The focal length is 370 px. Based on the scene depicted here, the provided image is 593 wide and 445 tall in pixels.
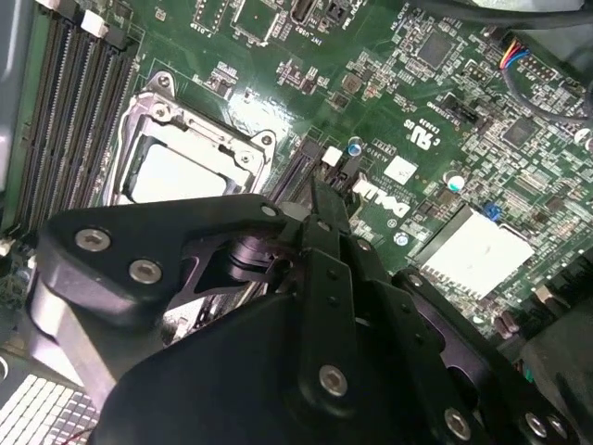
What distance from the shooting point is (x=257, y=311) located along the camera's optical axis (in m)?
0.082

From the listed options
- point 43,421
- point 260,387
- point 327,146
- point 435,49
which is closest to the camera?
point 260,387

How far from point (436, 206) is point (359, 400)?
0.153m

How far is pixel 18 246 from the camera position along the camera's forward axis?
0.712 ft

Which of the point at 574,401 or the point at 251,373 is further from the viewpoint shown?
the point at 574,401

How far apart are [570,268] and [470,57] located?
137mm

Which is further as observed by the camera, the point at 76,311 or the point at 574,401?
the point at 574,401

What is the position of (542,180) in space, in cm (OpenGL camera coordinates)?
(12.6, 2.0, -18.6)

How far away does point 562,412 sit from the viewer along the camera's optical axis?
0.178m

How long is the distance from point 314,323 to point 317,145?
0.350ft

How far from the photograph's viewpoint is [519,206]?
19.4 centimetres

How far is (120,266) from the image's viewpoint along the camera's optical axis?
0.232 feet

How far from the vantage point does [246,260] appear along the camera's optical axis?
11.5 cm

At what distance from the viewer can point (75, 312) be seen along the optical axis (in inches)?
2.65

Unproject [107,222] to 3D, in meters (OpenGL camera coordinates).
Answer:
(-0.040, -0.001, -0.079)

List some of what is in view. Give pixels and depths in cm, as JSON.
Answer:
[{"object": "white slot latch", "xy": [331, 153], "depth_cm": 16.8}]

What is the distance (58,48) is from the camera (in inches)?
6.60

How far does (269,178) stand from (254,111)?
0.035m
